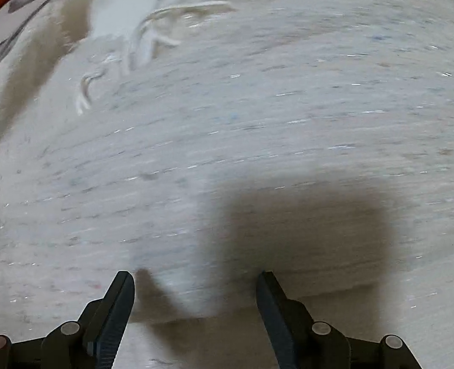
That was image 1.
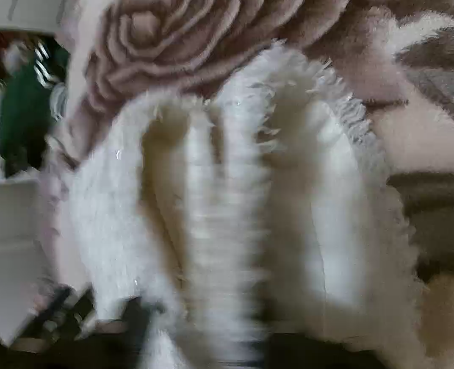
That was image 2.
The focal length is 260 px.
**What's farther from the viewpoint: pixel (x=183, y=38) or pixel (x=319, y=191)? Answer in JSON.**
{"answer": "pixel (x=183, y=38)"}

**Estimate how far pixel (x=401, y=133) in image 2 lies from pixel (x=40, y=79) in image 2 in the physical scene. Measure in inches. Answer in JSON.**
{"answer_in": 28.4}

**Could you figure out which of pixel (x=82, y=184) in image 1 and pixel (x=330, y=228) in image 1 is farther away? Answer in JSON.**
{"answer": "pixel (x=82, y=184) in image 1"}

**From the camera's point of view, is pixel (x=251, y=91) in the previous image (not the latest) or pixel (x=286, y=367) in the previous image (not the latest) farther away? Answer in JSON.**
{"answer": "pixel (x=251, y=91) in the previous image (not the latest)"}

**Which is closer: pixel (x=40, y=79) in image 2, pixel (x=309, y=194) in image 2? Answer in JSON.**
{"answer": "pixel (x=309, y=194) in image 2"}

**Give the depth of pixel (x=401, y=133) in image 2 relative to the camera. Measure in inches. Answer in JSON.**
{"answer_in": 5.4}

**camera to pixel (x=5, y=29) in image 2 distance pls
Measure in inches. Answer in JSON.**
{"answer_in": 32.7}

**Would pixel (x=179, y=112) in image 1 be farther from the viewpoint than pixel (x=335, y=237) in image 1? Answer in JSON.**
{"answer": true}

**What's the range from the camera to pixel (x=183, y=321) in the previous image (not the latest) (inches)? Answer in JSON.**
{"answer_in": 4.2}

